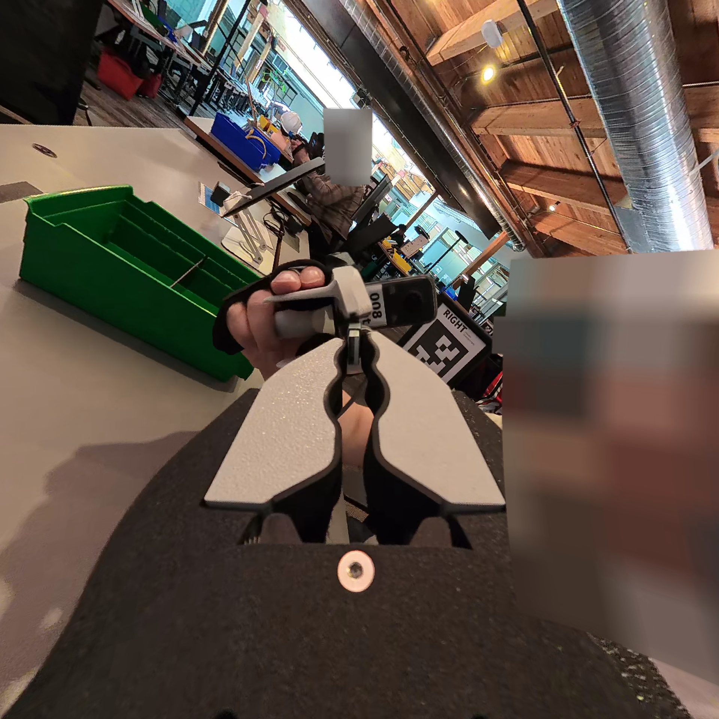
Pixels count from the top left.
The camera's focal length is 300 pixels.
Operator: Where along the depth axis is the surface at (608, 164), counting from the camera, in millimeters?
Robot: roughly 3720 mm
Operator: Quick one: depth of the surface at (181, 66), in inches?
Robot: roughly 175.1 in
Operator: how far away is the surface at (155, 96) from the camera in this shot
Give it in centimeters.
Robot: roughly 424.1 cm
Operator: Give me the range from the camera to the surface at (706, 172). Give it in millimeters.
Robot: roughly 2739 mm
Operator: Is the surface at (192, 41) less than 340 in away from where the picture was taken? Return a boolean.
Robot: true
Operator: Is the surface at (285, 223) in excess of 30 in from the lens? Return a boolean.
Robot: true
